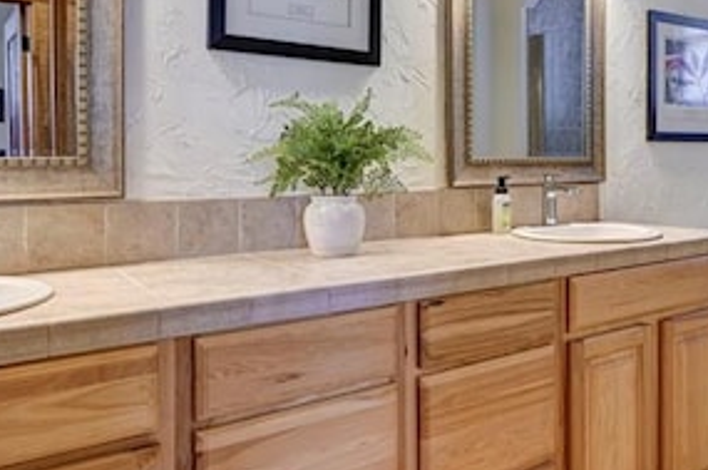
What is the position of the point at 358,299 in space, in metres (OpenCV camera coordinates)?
(0.02, 0.12, 1.36)

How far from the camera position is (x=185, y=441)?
4.08 ft

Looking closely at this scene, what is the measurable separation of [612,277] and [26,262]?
134 cm

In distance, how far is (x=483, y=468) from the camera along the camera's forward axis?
156 centimetres

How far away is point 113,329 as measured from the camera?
3.82ft

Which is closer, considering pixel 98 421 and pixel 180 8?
pixel 98 421

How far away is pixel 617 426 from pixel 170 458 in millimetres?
1123

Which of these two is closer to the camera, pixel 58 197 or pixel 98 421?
pixel 98 421

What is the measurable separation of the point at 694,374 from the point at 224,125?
4.86 feet

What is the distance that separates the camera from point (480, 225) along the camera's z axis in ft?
6.93

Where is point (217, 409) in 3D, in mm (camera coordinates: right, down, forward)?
(-214, 285, 1259)

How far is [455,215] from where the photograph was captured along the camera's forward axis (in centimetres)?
207

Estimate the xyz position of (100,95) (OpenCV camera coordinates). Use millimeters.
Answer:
(-540, -318, 1610)

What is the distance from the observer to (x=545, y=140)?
2.23 m

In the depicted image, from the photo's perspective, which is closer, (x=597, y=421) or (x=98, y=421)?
(x=98, y=421)

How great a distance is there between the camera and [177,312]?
120cm

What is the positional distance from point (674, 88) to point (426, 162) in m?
1.25

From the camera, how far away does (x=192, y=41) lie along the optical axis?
1683 mm

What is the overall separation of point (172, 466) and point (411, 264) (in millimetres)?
594

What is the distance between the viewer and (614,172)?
95.5 inches

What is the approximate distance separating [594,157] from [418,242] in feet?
2.84
